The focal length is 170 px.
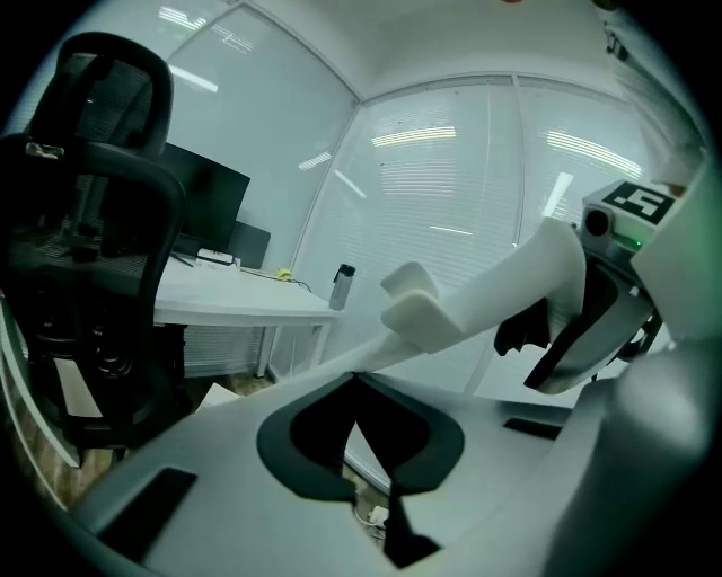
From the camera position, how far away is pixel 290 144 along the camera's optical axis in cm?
84.2

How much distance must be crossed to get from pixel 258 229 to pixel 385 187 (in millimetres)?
741

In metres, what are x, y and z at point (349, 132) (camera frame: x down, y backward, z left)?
(-1.257, -1.076, 0.079)

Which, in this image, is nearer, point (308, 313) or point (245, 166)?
point (308, 313)

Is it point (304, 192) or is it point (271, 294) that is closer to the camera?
point (271, 294)

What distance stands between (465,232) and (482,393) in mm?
587

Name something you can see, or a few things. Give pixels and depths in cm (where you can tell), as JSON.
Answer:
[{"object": "desk", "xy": [237, 301], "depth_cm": 43.8}, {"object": "bottle", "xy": [342, 284], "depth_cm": 74.3}, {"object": "handle", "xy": [496, 299], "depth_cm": 5.0}, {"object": "black office chair", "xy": [90, 224]}]

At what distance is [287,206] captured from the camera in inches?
39.25

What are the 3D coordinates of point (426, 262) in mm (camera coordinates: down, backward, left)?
(-108, -650, -272)

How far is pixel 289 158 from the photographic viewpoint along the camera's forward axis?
34.48 inches

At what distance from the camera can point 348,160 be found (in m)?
1.02

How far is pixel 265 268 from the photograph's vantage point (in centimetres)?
102.9

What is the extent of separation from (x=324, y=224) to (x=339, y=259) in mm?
304

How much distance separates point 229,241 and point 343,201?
0.68 metres

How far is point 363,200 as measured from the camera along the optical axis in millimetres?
886

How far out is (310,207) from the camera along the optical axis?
112.1 centimetres

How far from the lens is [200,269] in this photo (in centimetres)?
55.2

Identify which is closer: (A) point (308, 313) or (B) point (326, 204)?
(A) point (308, 313)
